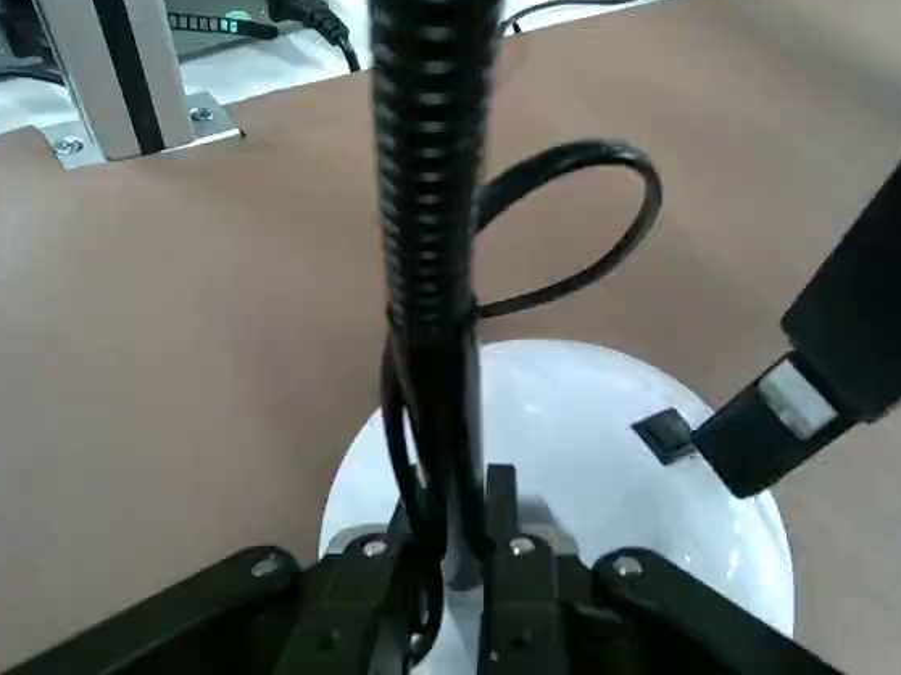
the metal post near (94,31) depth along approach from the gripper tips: 0.096 m
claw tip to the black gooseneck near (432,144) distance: 0.117 m
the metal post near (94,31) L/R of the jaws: Left
